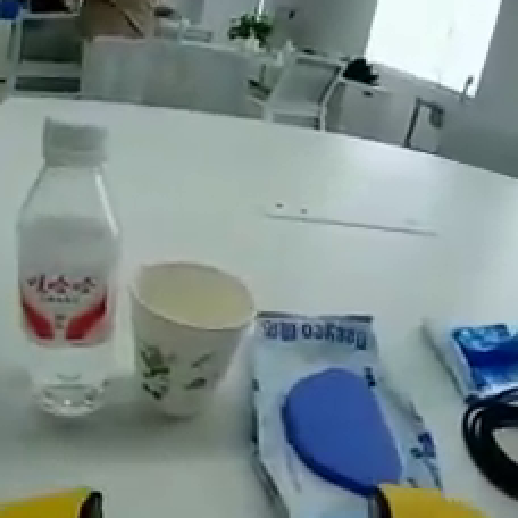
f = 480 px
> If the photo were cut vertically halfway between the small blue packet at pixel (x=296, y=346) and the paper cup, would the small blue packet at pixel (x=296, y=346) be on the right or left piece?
right
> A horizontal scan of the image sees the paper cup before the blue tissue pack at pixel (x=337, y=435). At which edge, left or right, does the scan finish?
right
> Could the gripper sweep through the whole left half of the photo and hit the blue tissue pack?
no
